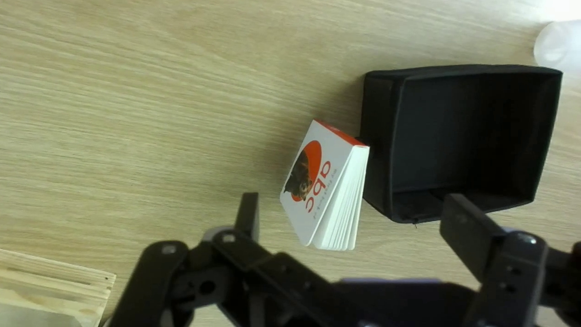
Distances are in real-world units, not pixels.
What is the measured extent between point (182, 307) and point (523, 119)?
0.375 meters

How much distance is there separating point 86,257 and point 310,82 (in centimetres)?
27.8

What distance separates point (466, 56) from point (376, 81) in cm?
12.2

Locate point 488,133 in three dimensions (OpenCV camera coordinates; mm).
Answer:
(223, -34, 381)

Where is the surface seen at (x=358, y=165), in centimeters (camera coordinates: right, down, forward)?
(5.1, 0.1, 25.0)

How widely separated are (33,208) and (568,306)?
377 mm

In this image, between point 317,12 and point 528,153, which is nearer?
point 317,12

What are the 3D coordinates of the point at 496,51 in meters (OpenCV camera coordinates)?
(0.222, -0.121, 0.366)

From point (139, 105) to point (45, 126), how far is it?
0.078 m

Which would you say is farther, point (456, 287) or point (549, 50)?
point (549, 50)

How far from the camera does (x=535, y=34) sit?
370 mm

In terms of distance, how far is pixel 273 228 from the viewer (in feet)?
1.210

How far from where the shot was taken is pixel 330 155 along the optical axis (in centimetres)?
27.8

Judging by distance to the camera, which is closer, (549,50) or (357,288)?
(357,288)

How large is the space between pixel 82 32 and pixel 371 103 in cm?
25.6

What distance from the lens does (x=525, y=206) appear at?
0.449 meters

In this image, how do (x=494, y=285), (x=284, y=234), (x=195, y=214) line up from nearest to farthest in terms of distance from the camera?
(x=494, y=285) < (x=195, y=214) < (x=284, y=234)

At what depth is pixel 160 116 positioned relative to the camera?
0.306 metres

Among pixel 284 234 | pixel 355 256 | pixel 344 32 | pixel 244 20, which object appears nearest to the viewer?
pixel 244 20

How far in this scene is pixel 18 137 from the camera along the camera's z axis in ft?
0.935

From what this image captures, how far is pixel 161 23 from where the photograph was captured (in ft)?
0.932

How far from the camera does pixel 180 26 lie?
288 millimetres

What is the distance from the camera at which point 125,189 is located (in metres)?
0.319
